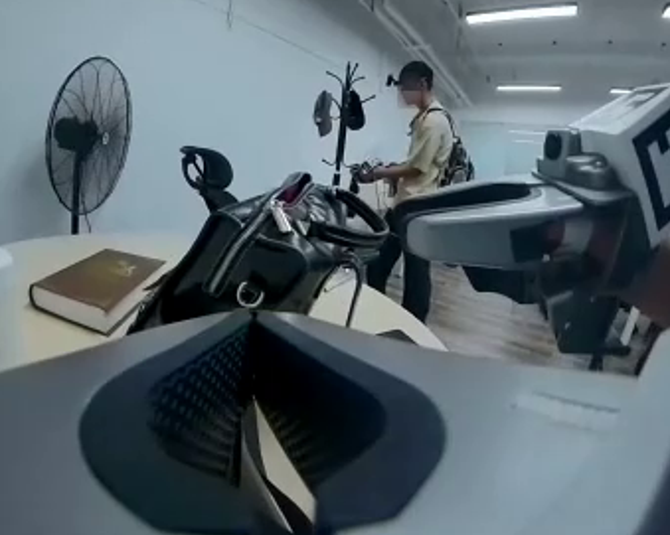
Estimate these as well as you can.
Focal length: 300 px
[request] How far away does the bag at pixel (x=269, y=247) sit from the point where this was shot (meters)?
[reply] 0.252m
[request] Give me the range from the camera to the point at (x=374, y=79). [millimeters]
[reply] 3340mm
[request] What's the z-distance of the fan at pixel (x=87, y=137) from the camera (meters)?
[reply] 0.991m
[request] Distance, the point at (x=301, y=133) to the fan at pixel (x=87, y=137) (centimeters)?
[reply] 195.2cm
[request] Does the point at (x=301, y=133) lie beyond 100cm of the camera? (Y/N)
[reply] Y
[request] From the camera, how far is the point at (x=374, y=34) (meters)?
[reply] 3.081m
